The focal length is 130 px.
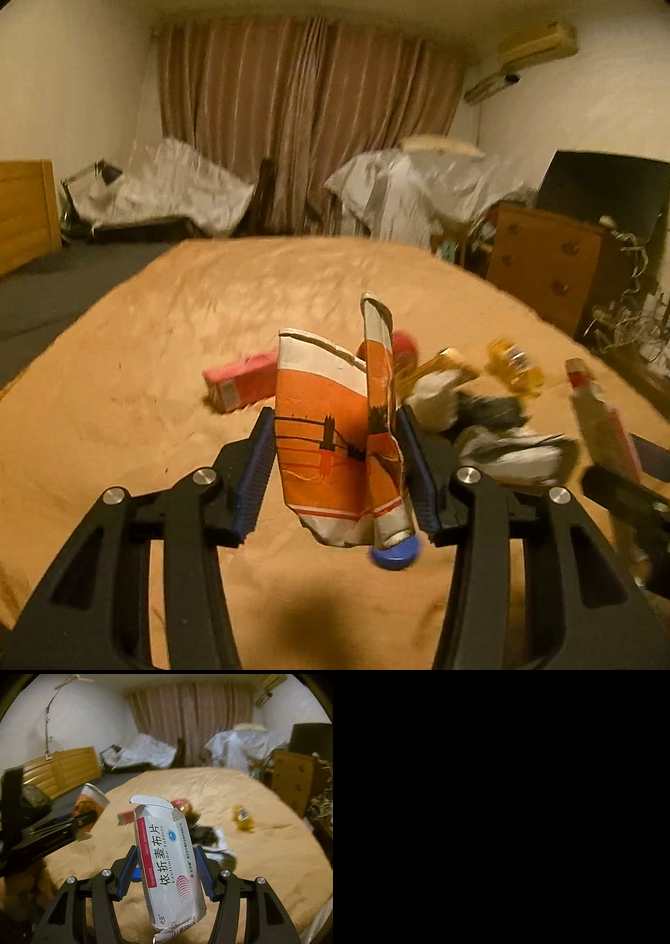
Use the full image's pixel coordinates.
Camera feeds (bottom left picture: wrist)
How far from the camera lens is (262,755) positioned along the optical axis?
52.59 inches

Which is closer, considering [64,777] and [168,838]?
[168,838]

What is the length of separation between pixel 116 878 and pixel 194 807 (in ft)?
1.480

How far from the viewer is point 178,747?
2.112m

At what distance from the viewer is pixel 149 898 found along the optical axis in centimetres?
8.2

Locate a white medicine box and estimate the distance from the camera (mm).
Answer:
(168,867), 98 mm

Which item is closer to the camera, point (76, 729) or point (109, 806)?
point (109, 806)

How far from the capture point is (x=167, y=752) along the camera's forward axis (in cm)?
217.3

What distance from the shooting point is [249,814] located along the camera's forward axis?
1.290 feet

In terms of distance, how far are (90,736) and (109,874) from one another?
2.199m

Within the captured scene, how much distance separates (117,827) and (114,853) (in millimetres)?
126

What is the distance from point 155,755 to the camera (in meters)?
2.093

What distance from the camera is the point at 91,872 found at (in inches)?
9.63

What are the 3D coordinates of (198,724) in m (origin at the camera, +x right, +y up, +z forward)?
(0.630, 1.788, 2.003)

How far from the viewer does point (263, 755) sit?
1.322 m

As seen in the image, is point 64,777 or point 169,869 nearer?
point 169,869

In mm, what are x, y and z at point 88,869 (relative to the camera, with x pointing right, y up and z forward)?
(-191, -136, 252)

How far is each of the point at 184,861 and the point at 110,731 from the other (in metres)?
2.621
